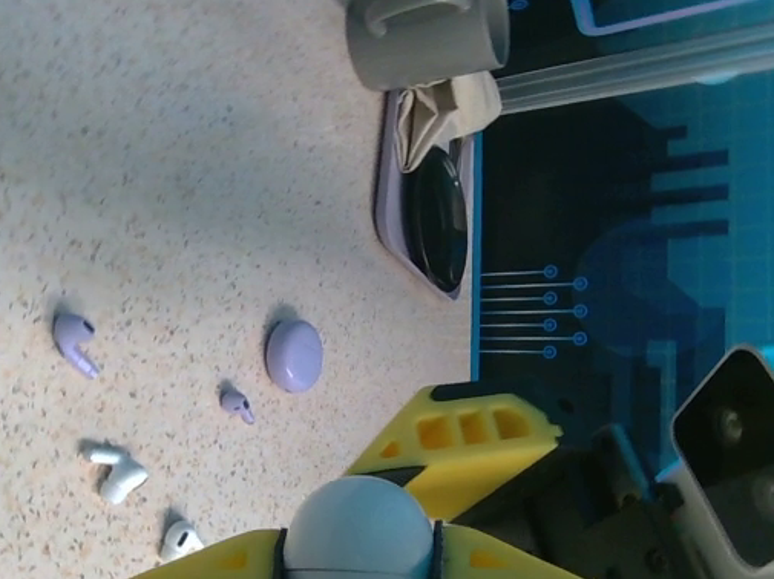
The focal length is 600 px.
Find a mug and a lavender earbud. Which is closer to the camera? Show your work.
Mug: pixel (417, 31), depth ≈ 45.9 cm
Lavender earbud: pixel (69, 330), depth ≈ 25.2 cm
Comparison: 25.2 < 45.9
Closer: lavender earbud
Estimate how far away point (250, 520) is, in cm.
37.6
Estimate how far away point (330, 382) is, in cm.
46.6
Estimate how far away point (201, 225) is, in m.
0.337
